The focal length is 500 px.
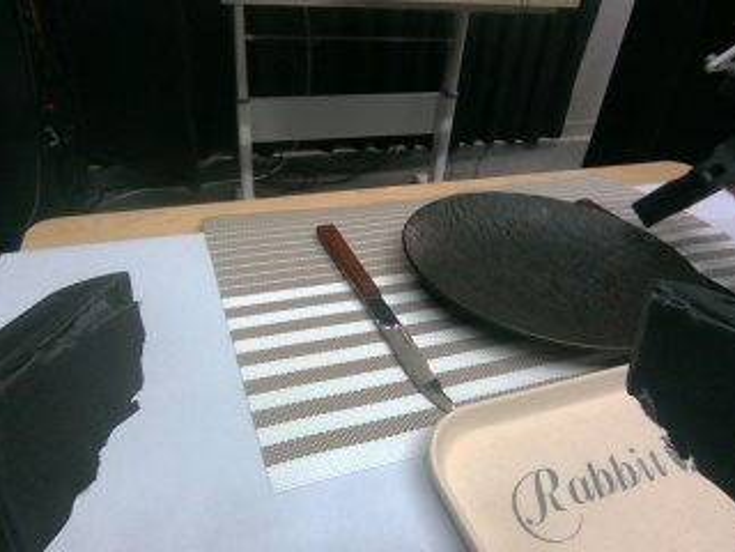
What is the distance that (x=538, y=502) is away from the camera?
8.63 inches

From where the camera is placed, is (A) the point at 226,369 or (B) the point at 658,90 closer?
(A) the point at 226,369

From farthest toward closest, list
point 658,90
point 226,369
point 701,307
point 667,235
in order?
point 658,90 → point 667,235 → point 226,369 → point 701,307

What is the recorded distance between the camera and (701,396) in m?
0.076

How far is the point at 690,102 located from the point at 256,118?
1282mm

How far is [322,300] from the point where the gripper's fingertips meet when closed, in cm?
22.2

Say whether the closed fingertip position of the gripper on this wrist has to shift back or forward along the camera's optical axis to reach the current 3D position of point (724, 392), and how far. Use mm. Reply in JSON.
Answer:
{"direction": "back", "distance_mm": 41}

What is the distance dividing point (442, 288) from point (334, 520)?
0.521 feet

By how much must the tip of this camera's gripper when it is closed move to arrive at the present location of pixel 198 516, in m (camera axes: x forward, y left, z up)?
(0.087, 0.073, -0.092)

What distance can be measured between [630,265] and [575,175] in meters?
0.279

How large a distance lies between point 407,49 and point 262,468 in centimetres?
210.2

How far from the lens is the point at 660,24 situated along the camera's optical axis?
137.0 cm

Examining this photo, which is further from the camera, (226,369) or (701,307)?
(226,369)

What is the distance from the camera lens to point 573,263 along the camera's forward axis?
38.6 centimetres

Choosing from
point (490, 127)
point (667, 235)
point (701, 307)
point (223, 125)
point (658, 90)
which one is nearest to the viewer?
point (701, 307)

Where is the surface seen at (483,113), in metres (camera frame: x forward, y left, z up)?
(2.443, -0.555, 0.783)

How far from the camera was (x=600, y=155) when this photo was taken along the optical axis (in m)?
1.608

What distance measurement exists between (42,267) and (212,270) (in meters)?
0.119

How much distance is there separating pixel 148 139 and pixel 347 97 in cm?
69.2

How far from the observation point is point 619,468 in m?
0.238

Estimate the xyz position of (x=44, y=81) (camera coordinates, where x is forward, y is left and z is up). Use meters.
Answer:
(1.460, 0.995, 0.598)

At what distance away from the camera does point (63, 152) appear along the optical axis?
1501 mm

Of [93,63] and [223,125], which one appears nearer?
[93,63]

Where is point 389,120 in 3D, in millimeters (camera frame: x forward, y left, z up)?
(1805, -75, 560)

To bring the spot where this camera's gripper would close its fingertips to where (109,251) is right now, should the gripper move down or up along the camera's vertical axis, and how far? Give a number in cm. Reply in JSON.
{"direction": "up", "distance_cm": 2.5}

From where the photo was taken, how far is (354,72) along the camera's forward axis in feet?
6.566

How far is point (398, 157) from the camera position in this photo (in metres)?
2.325
